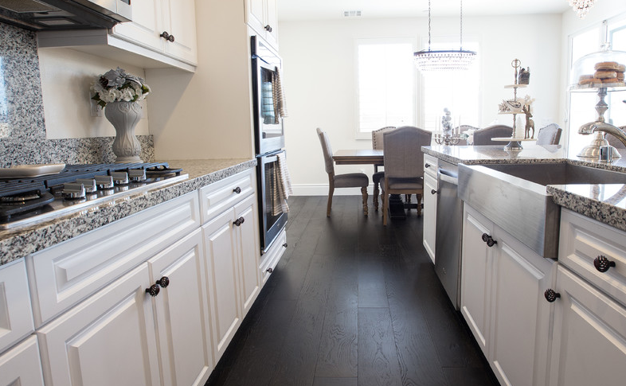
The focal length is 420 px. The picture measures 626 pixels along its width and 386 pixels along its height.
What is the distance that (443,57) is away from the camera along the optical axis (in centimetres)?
469

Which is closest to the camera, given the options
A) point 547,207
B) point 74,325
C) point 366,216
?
point 74,325

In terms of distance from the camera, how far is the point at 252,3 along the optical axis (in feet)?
7.86

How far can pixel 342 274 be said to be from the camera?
2.98 meters

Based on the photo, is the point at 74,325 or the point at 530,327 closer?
the point at 74,325

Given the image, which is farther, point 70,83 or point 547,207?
point 70,83

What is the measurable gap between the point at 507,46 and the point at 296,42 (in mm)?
3108

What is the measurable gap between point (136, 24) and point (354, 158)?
3.09 meters

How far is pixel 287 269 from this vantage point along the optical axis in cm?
311

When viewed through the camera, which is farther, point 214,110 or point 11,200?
point 214,110

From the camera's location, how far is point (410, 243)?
12.0 feet

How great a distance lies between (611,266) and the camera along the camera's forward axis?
2.61 feet

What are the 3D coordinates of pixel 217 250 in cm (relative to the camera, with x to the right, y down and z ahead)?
(-39, 24, 176)

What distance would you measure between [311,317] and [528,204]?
58.3 inches

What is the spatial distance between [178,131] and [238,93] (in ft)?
1.35

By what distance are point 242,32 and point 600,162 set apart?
1832mm

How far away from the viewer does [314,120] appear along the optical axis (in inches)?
249

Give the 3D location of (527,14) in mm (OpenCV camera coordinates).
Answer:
(3139, -2606, 5945)

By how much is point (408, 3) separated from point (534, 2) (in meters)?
1.71

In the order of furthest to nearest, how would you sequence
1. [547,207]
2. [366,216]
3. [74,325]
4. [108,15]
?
1. [366,216]
2. [108,15]
3. [547,207]
4. [74,325]

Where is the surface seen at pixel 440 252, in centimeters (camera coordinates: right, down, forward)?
(79, 37, 255)

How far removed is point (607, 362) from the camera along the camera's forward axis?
82cm

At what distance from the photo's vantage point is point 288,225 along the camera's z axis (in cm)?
448
